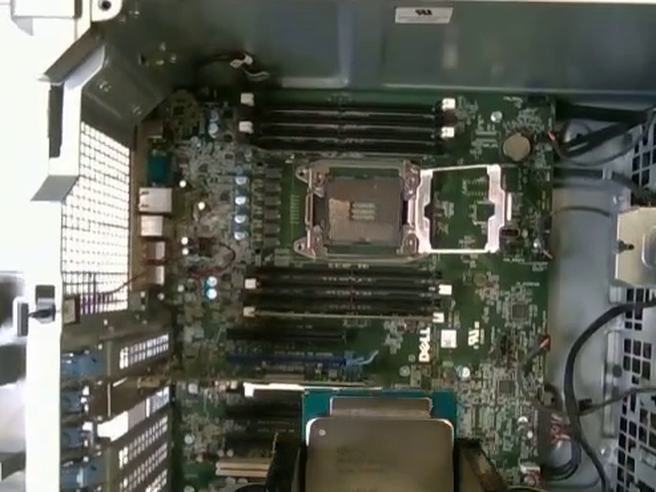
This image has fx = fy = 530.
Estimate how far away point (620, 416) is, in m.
0.409
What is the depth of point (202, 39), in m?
0.315
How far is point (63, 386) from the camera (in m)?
0.272
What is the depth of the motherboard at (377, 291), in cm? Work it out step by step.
Physical size ≈ 29.4 cm
Edge pixels: (158, 298), (545, 287)
Apparent size = √((545 − 158)² + (298 − 287)²) = 387 px
Distance from the camera = focal length × physical size / apparent size = 530 × 29.4 / 387 = 40.3 cm
